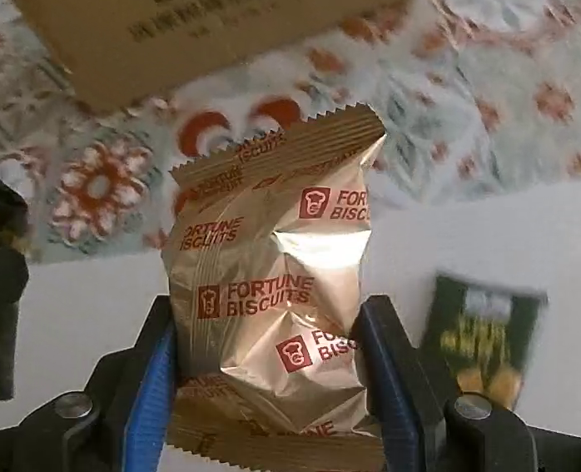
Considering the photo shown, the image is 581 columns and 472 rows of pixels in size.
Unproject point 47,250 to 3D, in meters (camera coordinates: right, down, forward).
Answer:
(-0.146, 0.012, 0.285)

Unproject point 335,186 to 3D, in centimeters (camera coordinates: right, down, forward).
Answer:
(0.9, -1.0, 10.5)

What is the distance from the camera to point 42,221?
0.969 ft

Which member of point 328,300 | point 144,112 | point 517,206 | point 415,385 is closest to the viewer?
point 415,385

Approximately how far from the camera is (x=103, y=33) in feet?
0.862

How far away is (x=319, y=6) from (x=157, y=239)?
0.554 feet

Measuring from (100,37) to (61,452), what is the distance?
0.845ft

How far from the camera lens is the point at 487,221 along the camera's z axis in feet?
0.762

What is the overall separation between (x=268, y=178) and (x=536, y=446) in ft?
0.256

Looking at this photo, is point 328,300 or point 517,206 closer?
point 328,300

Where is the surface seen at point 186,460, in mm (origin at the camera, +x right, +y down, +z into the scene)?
(-45, 102, 213)

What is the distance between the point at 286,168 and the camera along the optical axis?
0.114 meters

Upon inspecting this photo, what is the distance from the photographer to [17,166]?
32.5 cm

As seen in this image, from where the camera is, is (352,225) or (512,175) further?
(512,175)

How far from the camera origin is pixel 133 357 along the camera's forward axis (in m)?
0.093

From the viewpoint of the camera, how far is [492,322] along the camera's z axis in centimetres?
19.9

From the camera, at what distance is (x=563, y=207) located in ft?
0.739

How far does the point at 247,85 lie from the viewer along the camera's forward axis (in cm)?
30.7

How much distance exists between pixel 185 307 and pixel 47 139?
280 millimetres

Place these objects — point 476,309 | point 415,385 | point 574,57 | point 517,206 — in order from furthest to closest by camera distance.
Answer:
point 574,57 → point 517,206 → point 476,309 → point 415,385

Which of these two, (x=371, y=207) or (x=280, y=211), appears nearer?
(x=280, y=211)

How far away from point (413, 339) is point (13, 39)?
0.436 meters

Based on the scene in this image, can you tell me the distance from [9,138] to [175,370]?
1.054 feet
